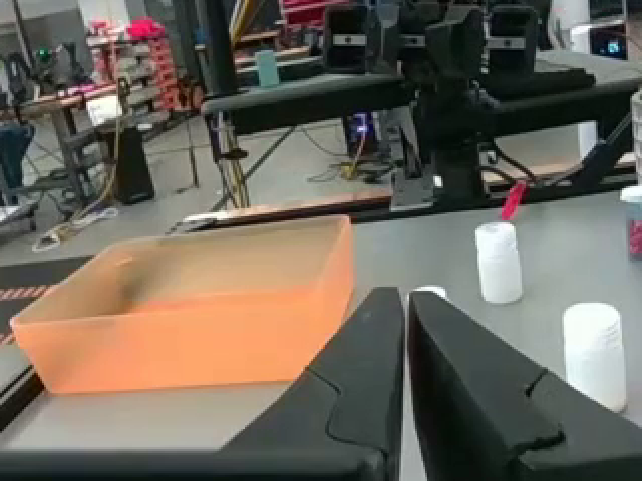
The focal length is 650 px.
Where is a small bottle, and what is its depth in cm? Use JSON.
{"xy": [636, 237], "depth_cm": 52.1}
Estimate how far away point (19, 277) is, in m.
2.648
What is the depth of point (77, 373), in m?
0.463
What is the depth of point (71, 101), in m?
3.515
